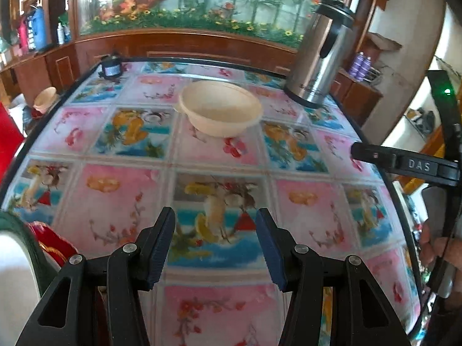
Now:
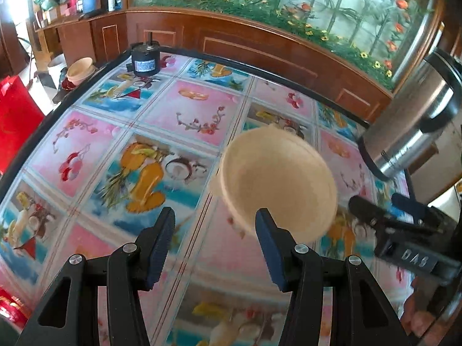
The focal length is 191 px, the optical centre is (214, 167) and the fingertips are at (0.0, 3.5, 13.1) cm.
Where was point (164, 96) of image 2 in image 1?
[132, 86]
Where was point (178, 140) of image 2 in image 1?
[148, 104]
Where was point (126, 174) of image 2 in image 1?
[118, 128]
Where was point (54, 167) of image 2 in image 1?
[60, 141]
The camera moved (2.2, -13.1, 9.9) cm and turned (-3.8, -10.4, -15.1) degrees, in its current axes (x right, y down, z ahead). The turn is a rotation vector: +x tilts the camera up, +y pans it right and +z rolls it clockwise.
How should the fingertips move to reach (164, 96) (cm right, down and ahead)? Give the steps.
Match in image 1: (132, 86)
Lens distortion: too large to triangulate
Estimated depth ≈ 30.2 cm
Right of the camera ≈ -8.5 cm
Down from the camera ≈ -12.0 cm
Offset = (right, down, depth) − fingertips = (-8.5, -12.0, 30.2) − (0.0, 3.5, 13.1) = (-8.5, -15.5, 17.1) cm
Is that point where the fingertips would close? no
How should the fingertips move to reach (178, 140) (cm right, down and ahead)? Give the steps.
Match in image 1: (148, 104)
Lens distortion: too large to triangulate
Estimated depth ≈ 25.5 cm
Right of the camera = (x − centre x) × depth / focal length = (178 − 214) × 25.5 / 191 = -4.8 cm
Down from the camera = (y − centre y) × depth / focal length = (140 − 167) × 25.5 / 191 = -3.6 cm
Offset = (right, down, depth) − fingertips = (-4.8, -3.6, 25.5) − (0.0, 3.5, 13.1) = (-4.8, -7.1, 12.4) cm
Is that point where the fingertips would close? no
